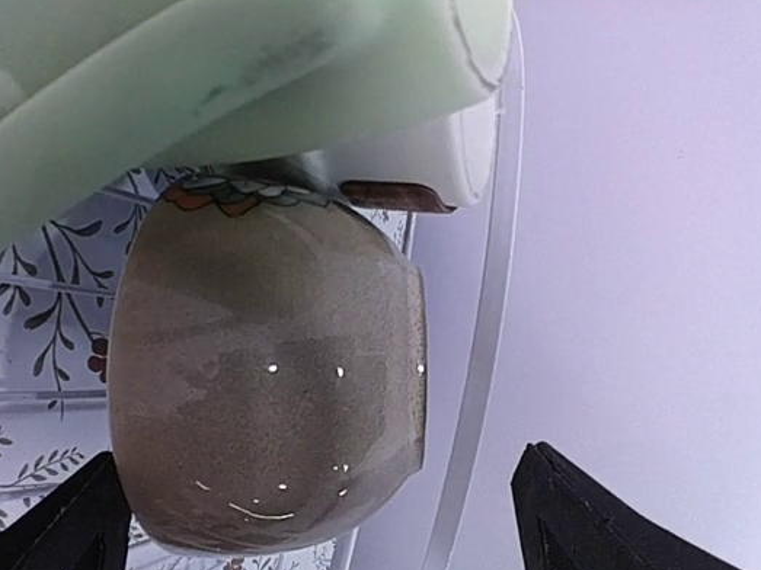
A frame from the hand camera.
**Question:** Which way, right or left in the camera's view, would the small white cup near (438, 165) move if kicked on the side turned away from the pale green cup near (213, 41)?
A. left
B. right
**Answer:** A.

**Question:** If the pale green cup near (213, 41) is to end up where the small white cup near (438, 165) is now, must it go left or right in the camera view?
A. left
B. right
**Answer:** B.

